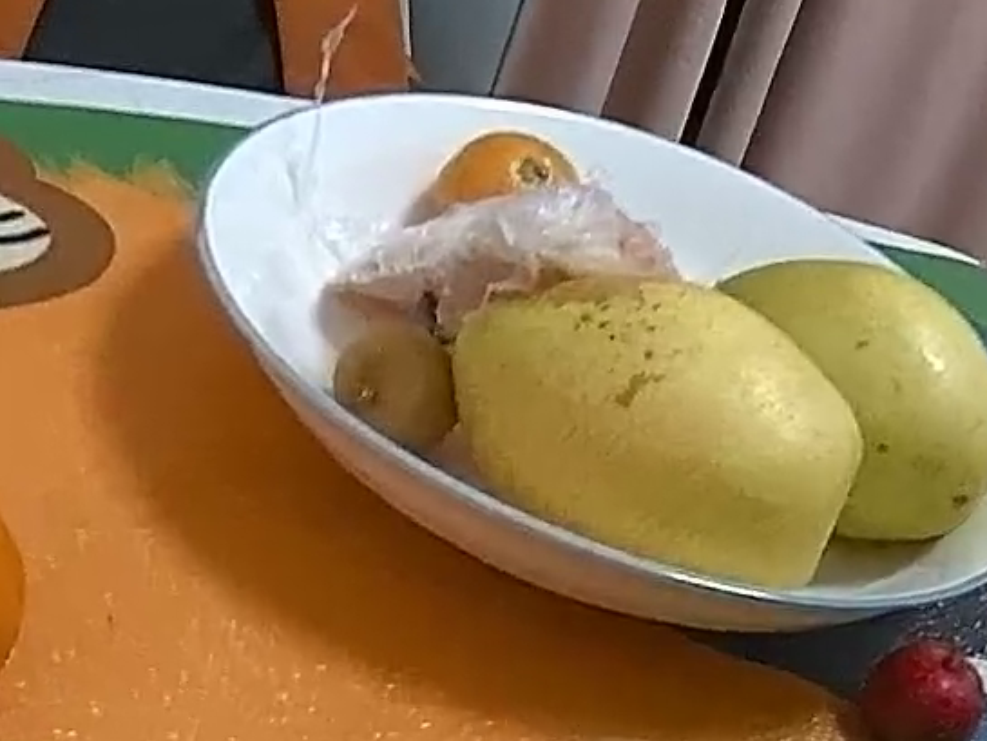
Would a 9.6 cm gap between the fingers be too small for the yellow-green fruit near x=647, y=417? Answer yes or no.
Answer: No
To bring the white bowl near x=314, y=187 over to the yellow-green fruit near x=647, y=417, does the robot need to move it down or up in the image?
Answer: Down
left or right: which way does the white bowl near x=314, y=187 go to reach the yellow-green fruit near x=647, y=417?
Answer: Right
